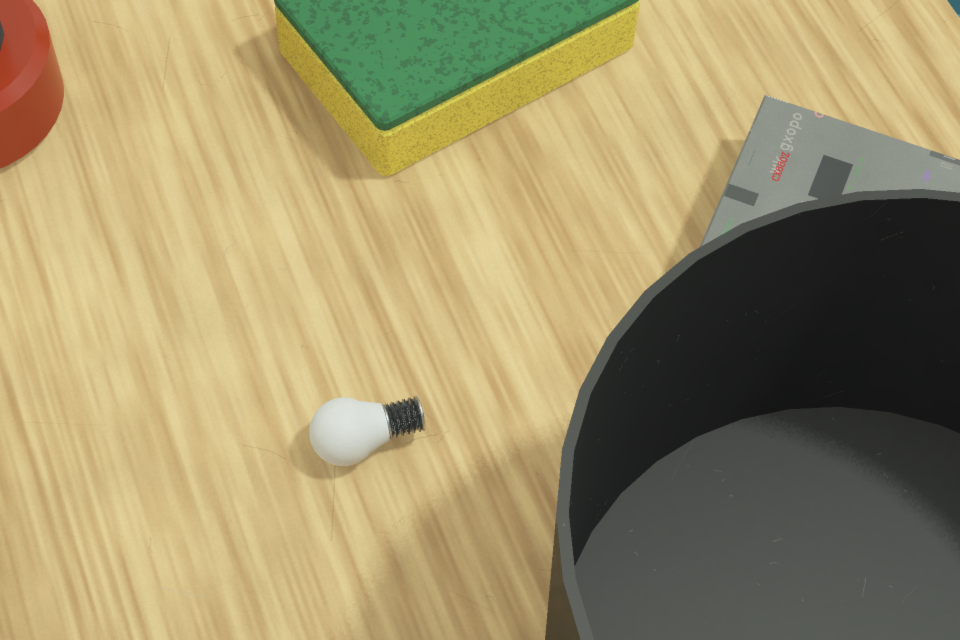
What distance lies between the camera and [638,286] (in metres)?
0.573

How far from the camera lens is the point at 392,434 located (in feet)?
1.745

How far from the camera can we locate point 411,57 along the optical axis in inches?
22.94

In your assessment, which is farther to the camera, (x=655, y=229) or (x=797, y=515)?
(x=655, y=229)

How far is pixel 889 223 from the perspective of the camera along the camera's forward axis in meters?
0.462

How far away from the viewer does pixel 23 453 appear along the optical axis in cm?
53.3

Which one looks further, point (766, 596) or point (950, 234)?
point (766, 596)

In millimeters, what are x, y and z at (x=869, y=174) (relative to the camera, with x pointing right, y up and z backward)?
(132, 49, -568)

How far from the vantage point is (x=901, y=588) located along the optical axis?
1.681ft

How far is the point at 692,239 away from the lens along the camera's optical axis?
0.584 meters

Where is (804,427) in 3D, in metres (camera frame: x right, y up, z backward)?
(0.105, -0.035, -0.541)

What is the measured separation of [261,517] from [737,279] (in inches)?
6.63

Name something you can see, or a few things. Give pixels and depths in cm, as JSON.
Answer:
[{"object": "bulb", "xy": [361, 427], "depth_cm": 52.0}]

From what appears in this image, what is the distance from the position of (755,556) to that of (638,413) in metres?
0.067

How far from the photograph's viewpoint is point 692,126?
61.1cm

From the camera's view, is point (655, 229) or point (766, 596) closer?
point (766, 596)

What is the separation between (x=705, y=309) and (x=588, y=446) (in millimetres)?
54
